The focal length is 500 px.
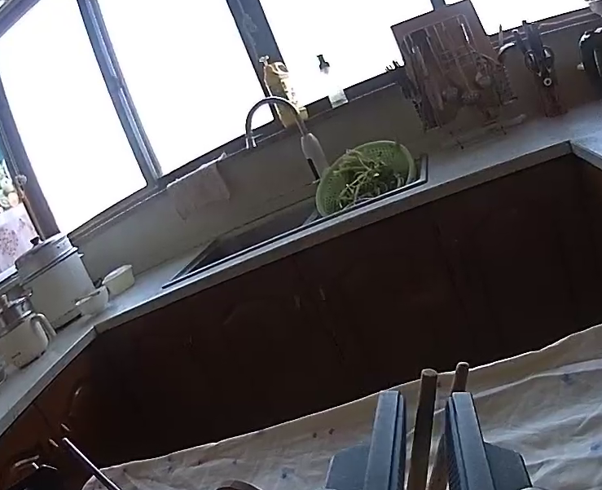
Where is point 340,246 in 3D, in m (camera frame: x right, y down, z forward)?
(0.094, 0.004, 1.209)

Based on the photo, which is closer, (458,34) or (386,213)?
(386,213)

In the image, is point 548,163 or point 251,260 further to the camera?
point 251,260

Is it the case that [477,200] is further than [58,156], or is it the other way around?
[58,156]

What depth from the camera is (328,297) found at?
1261 millimetres

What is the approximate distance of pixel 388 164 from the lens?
4.527 feet

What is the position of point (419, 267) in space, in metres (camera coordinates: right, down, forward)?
(0.284, 0.054, 1.179)

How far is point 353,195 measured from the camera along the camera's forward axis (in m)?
1.402

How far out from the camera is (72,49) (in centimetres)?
202.4

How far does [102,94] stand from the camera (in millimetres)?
2055

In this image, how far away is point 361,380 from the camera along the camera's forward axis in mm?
1320

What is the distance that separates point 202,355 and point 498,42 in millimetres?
1269

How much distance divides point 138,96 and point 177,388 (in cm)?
124.9

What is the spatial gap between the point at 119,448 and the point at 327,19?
1.609 m

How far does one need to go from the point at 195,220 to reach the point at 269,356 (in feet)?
2.413

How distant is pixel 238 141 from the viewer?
193.0cm

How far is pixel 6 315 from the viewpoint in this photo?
56.05 inches
